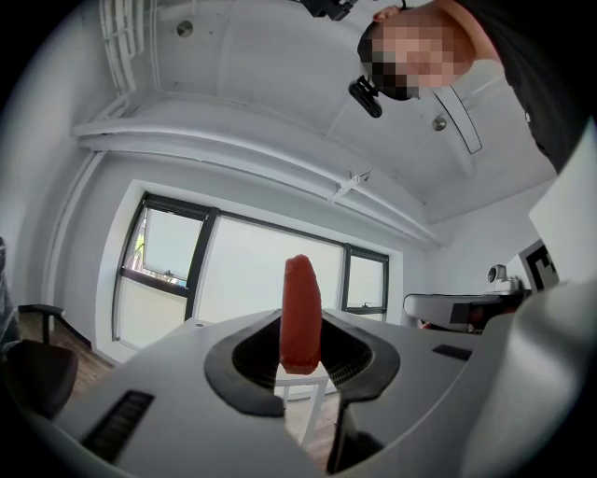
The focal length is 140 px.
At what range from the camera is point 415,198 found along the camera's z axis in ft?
7.458

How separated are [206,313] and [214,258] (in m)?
0.552

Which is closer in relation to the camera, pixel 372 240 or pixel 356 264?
pixel 372 240

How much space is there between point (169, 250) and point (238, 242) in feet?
2.624

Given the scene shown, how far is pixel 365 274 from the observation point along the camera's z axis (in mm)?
1868

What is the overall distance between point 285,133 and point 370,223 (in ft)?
4.994

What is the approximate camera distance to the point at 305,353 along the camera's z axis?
61 mm

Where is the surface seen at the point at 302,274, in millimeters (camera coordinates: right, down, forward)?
(2, 21, 83)

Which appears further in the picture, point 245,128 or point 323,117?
point 323,117

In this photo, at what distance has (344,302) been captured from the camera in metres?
1.609

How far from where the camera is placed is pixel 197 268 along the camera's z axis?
1.131m

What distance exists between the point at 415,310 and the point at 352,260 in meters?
1.821

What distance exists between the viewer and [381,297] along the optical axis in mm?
1910

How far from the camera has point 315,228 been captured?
147.3 cm

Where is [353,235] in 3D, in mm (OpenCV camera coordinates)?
(619, -53, 1544)

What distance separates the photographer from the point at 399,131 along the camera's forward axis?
51.20 inches
